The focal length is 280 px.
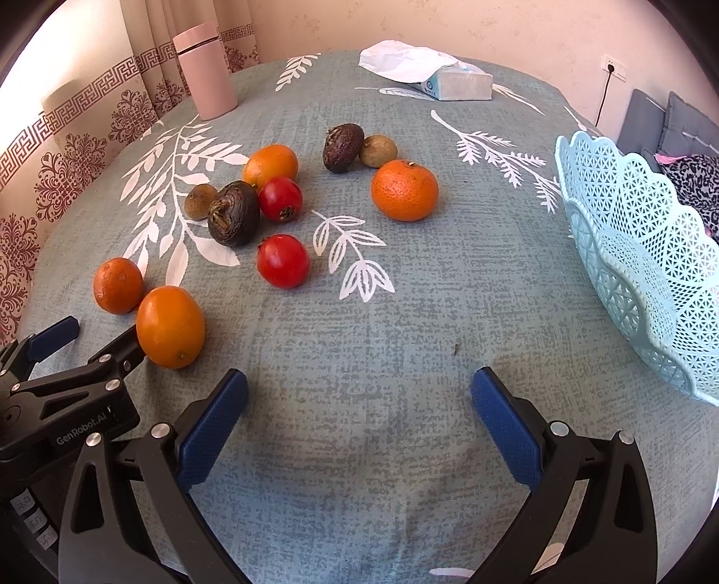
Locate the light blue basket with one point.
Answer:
(638,270)

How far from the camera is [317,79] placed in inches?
13.20

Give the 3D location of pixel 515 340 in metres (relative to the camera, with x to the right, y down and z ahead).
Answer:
(0.077, 0.022, 0.117)

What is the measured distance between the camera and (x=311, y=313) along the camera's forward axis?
134 mm

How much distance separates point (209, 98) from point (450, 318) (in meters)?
0.428

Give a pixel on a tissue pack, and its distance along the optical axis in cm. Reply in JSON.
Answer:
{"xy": [436, 78], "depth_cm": 24.1}

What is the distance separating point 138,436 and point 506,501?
0.576 feet

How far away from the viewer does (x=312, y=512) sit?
83mm

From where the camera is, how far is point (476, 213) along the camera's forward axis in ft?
0.535

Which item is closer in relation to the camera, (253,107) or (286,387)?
(286,387)

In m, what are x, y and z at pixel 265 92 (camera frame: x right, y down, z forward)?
(-0.145, -0.323, 0.337)

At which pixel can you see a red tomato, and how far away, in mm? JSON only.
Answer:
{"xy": [282, 261], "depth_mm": 129}

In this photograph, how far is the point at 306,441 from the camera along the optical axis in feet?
0.325

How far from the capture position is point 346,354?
4.73 inches

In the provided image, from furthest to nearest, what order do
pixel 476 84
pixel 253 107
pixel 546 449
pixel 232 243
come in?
pixel 253 107, pixel 476 84, pixel 232 243, pixel 546 449

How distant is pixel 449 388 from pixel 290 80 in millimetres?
486

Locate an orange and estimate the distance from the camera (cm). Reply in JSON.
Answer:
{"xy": [405, 190], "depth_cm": 14.2}

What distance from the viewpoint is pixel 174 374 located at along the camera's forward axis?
117mm

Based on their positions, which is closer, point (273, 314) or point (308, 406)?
point (308, 406)

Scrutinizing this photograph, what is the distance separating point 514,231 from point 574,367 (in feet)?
0.301

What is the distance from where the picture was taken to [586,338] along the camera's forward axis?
11.1 cm
